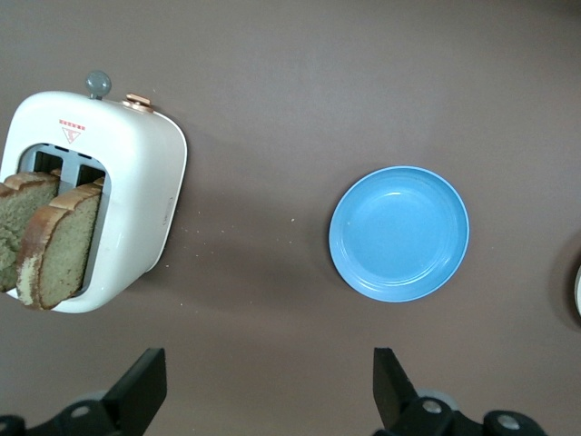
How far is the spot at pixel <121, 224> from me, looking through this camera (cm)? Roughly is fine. It's roughly 35 cm from the lens.
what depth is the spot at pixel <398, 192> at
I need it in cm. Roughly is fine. Roughly 50 cm.
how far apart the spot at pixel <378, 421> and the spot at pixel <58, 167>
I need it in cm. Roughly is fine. 60 cm or so.
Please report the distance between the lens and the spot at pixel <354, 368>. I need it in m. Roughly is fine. Close to 0.57 m.
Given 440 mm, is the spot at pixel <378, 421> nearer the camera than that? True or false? false
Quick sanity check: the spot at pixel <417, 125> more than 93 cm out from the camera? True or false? false
